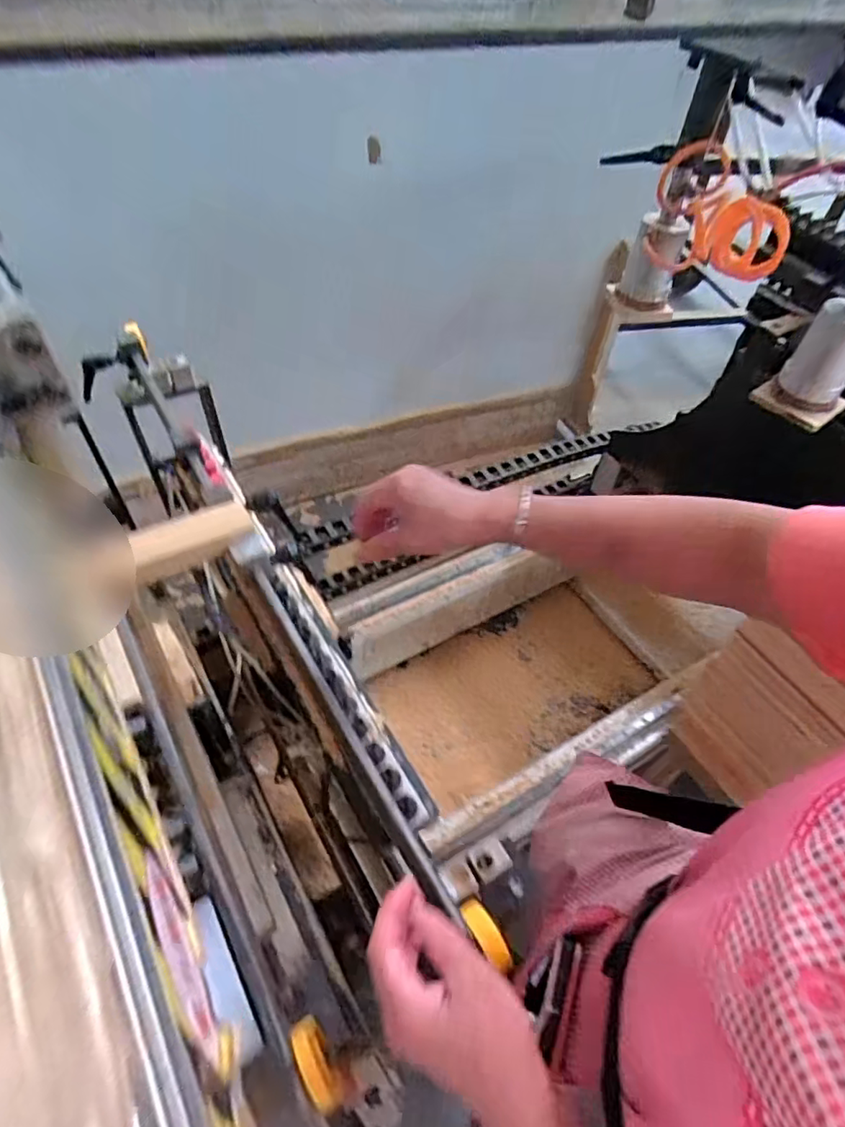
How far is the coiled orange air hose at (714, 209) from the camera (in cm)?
83.7
